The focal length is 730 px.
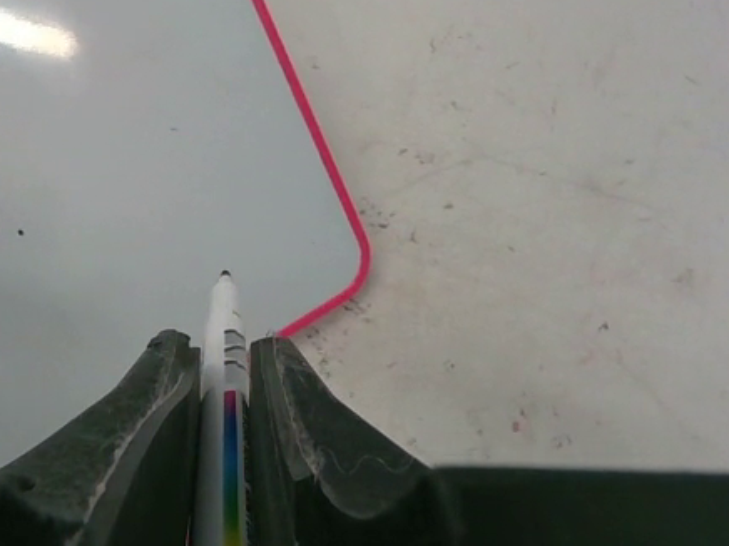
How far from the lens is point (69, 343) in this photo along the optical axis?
32.8 cm

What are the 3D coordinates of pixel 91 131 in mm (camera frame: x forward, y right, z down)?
(315, -125, -65)

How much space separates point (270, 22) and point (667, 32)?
28.5cm

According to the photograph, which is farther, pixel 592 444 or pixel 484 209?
pixel 484 209

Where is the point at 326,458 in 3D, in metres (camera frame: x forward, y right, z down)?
(0.081, -0.004, 0.020)

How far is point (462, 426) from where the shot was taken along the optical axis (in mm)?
391

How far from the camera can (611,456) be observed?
0.391 metres

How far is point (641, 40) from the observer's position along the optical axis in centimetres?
49.9

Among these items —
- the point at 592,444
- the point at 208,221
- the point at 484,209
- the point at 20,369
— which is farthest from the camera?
the point at 484,209

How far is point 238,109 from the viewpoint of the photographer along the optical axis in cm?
34.9

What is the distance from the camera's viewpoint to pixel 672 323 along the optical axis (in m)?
0.422

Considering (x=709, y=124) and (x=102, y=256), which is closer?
(x=102, y=256)

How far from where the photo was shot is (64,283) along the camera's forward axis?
12.66 inches

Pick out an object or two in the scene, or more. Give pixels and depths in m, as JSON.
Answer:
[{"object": "white marker", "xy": [223, 314], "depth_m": 0.170}, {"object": "whiteboard", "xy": [86, 172], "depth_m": 0.317}]

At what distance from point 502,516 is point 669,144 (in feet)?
1.562

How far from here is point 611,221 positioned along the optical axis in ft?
1.458

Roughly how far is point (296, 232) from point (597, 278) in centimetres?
17.2

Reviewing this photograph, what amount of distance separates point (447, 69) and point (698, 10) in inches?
6.69
